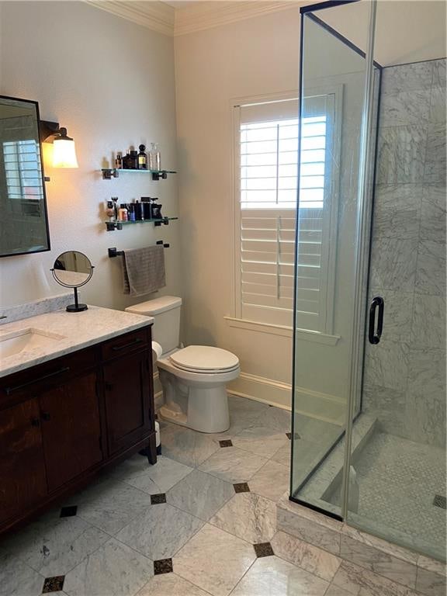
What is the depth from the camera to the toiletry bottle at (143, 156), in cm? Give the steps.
Edges: (142, 144), (142, 169)
True size across the line of sight ~ 17.0 cm
Apparent size = 169 - 144 = 25 px
Focal length ~ 470 px
Distance from the camera = focal length * true size / apparent size = 470 * 17.0 / 25 = 319.6 cm
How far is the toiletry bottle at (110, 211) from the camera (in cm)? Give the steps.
Edges: (109, 200), (111, 220)
True size across the line of sight ~ 13.1 cm
Apparent size = sqrt((111 - 109)**2 + (220 - 200)**2) = 20 px
Distance from the camera = focal length * true size / apparent size = 470 * 13.1 / 20 = 307.9 cm
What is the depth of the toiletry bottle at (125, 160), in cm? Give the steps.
Edges: (126, 152), (127, 169)
True size across the line of sight ~ 10.9 cm
Apparent size = sqrt((127 - 126)**2 + (169 - 152)**2) = 17 px
Distance from the camera = focal length * true size / apparent size = 470 * 10.9 / 17 = 301.4 cm
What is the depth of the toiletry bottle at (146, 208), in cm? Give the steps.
Edges: (146, 196), (146, 220)
True size across the line of sight ~ 16.1 cm
Apparent size = 220 - 196 = 24 px
Distance from the camera = focal length * true size / apparent size = 470 * 16.1 / 24 = 315.3 cm
